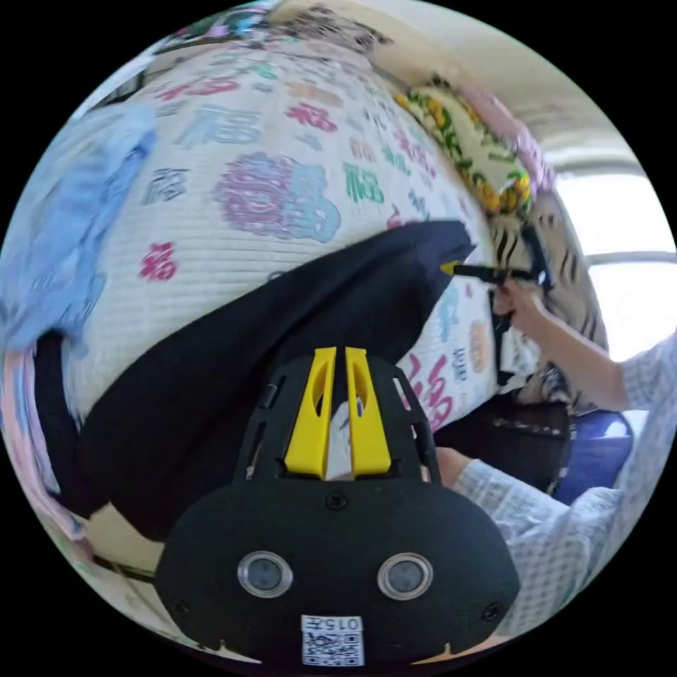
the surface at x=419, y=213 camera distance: 31 centimeters
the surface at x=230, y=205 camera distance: 15 centimeters
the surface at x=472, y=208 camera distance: 55 centimeters
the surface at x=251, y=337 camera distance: 17 centimeters
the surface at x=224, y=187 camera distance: 15 centimeters
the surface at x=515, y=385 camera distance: 54 centimeters
